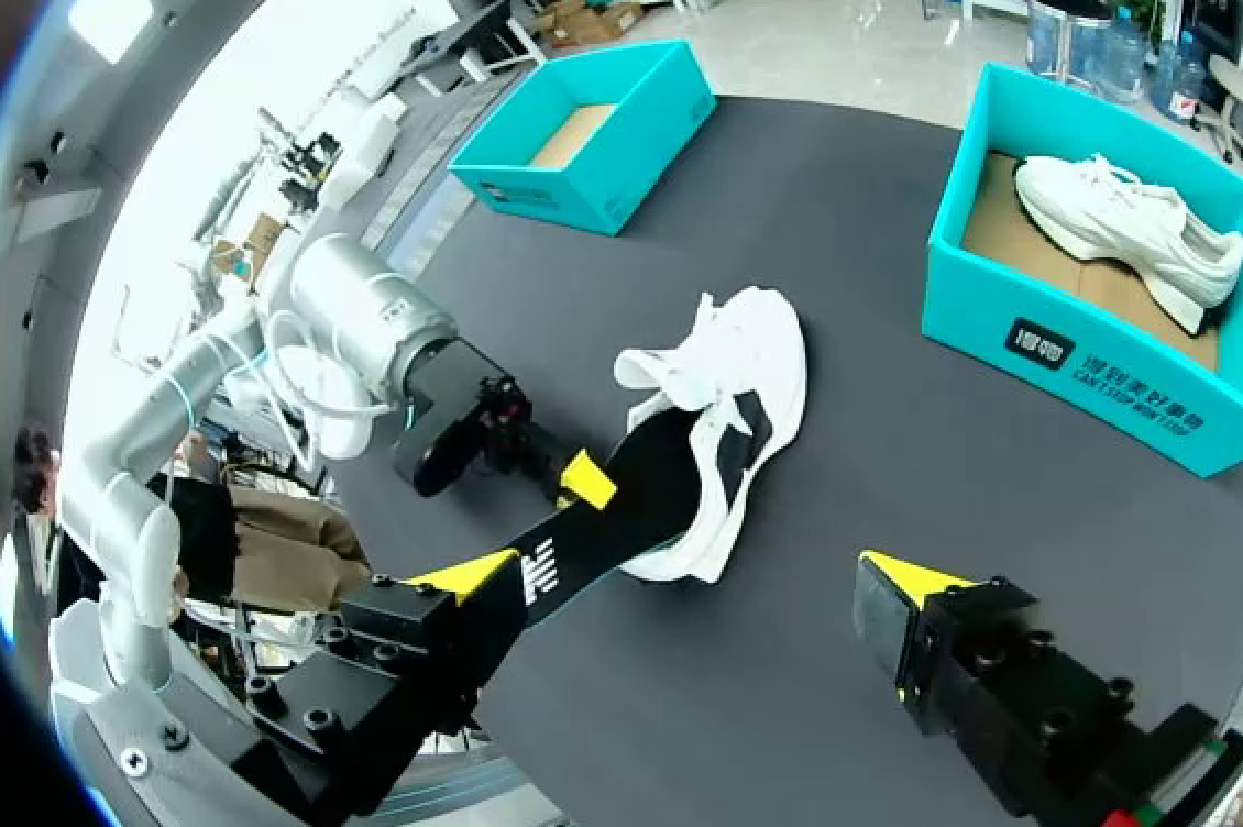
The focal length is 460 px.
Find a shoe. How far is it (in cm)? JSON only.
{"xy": [733, 372], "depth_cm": 38.1}
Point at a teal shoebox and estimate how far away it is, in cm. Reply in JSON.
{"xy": [1021, 313], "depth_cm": 28.3}
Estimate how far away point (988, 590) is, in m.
0.072
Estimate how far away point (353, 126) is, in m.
2.637
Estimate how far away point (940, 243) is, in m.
0.289
